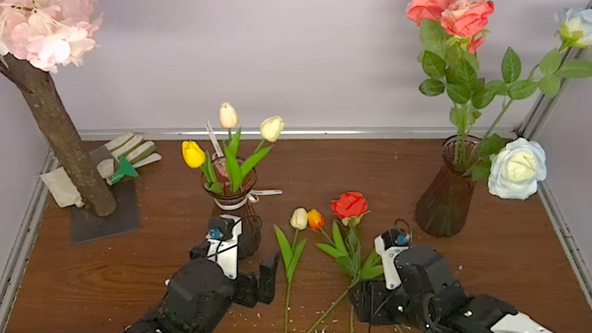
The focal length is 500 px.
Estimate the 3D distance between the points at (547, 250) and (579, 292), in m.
0.10
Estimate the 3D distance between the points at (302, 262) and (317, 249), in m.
0.04
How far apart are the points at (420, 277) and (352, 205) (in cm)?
36.9
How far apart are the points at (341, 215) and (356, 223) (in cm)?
3.3
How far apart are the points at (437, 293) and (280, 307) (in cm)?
36.4
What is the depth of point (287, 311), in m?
0.94
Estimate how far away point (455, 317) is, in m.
0.63
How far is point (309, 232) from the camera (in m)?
1.05
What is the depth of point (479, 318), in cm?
61.0
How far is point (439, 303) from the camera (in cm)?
65.1
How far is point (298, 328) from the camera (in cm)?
91.2
